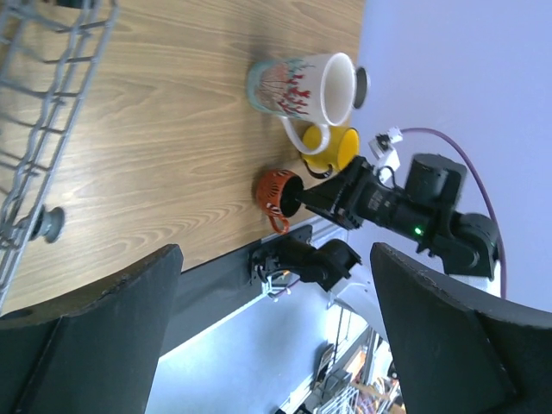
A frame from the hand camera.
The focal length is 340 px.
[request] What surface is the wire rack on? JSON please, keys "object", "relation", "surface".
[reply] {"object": "wire rack", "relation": "on", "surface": "wood-look tabletop"}
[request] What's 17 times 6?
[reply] 102
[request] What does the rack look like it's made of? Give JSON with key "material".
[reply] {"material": "metal wire"}
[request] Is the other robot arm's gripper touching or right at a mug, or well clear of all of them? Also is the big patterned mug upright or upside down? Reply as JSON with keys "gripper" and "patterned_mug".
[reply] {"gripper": "touching or right at a mug", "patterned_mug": "upright"}
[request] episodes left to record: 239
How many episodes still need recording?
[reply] 239 episodes
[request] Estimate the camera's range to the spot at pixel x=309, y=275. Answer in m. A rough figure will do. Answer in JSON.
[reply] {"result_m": 0.61}
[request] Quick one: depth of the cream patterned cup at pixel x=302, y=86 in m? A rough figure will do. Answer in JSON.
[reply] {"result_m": 0.44}
